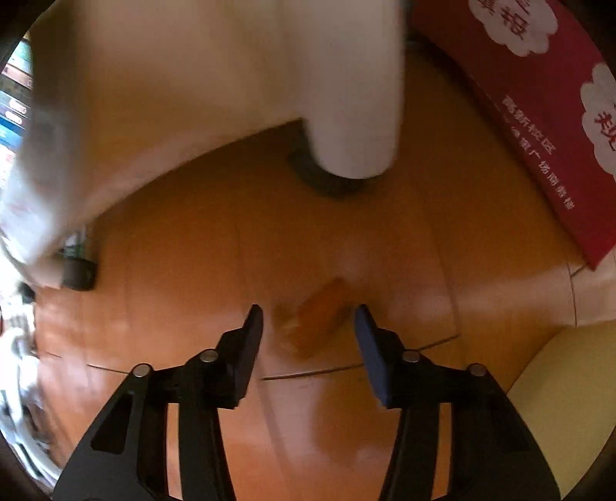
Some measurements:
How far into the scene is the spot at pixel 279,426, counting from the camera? It's 11.8 cm away.
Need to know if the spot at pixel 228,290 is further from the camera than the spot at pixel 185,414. Yes.
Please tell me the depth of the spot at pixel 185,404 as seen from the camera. It's roughly 5.1 cm from the lens.
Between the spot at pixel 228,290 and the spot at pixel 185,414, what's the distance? Looks like 10.0 cm.
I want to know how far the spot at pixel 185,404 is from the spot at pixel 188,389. I get 0.6 cm.
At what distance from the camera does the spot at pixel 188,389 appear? About 5.7 cm from the camera.
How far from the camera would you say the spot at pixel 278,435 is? Roughly 11.5 cm.
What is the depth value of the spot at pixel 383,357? Depth: 8.1 cm.
